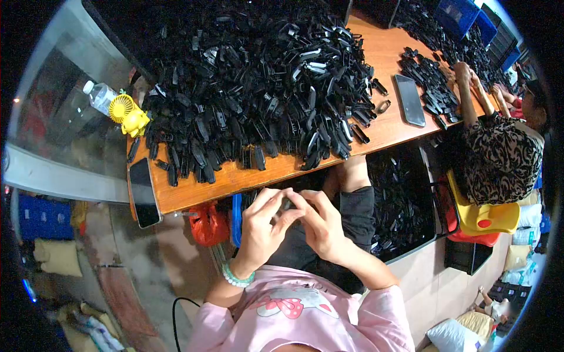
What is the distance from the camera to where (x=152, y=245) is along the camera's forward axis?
34.35 inches

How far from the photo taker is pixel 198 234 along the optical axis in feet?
2.59

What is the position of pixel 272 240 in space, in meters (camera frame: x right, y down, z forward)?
(-0.010, 0.091, 0.237)

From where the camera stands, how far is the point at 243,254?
24.9cm

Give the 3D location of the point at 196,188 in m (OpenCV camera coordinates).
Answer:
(-0.179, 0.030, 0.359)

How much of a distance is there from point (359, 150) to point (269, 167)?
19.4 centimetres

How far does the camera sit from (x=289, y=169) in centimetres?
35.9

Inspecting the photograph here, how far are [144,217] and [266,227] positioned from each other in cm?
40.8

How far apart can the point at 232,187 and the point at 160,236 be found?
0.91m

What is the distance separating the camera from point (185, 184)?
36.3cm

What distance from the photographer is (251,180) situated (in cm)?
35.7

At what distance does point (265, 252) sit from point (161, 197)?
0.29m

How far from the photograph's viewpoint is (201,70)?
0.33 m

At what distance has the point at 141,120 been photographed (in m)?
0.33

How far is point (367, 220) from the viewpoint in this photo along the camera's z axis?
41.6 centimetres

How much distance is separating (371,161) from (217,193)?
68.0 cm

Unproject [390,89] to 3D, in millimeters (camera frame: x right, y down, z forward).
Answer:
(307, -236, 388)

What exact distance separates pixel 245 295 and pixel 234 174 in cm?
29.0
